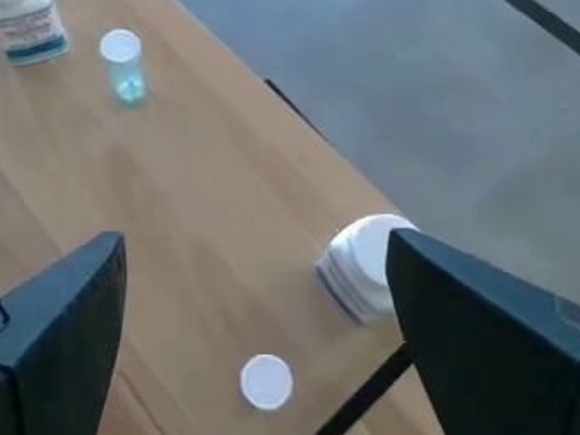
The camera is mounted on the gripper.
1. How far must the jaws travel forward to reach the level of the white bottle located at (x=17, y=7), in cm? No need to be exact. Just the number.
30
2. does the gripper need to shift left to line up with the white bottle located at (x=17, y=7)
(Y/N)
Y
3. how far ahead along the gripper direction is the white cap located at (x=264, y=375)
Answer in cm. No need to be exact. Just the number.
13
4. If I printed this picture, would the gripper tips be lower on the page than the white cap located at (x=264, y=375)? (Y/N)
N
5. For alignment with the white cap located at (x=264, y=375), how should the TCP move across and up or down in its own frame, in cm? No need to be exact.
2 right, then 15 down
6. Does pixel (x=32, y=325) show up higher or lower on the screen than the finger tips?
lower
